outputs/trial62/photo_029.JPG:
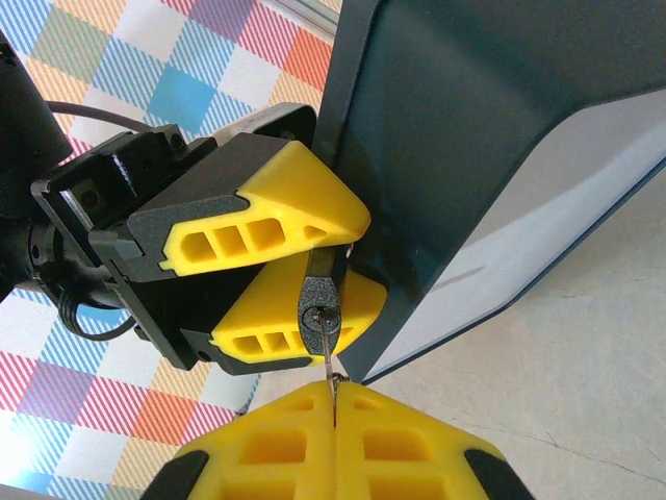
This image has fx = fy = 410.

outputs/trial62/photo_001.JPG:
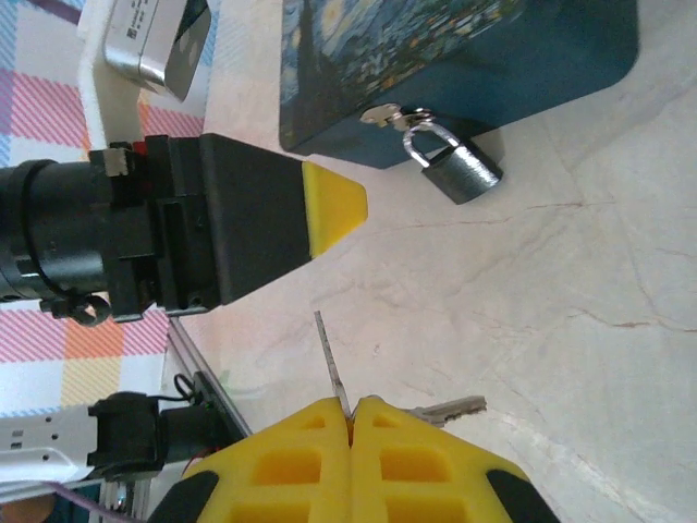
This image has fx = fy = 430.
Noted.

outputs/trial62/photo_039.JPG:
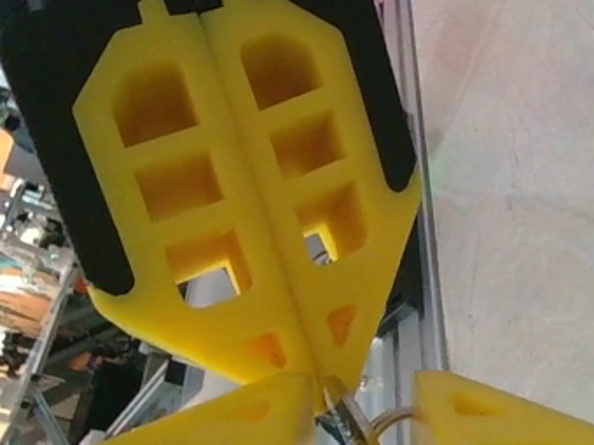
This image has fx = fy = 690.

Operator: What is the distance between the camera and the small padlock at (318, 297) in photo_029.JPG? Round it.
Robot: 0.12 metres
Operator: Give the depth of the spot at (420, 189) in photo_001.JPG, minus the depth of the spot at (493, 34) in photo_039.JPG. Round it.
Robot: -0.22 metres
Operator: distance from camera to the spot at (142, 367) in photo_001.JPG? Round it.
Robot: 0.79 metres
